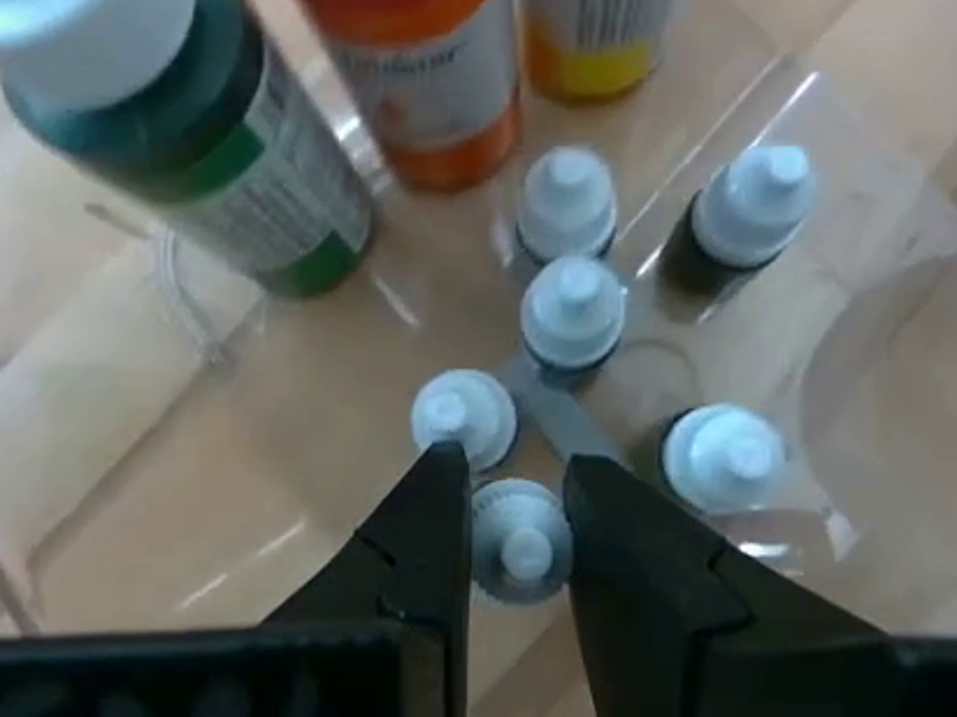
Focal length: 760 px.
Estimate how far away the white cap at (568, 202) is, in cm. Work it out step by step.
True span ≈ 1.7 cm
Opposite edges: (520, 206), (615, 199)
Span in the image = sqrt((615 - 520)^2 + (206 - 199)^2) = 95 px
Depth = focal length * true span / span in the image = 760 * 1.7 / 95 = 13.6 cm
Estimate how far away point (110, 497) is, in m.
0.17
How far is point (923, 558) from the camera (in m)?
0.15
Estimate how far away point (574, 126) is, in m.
0.17
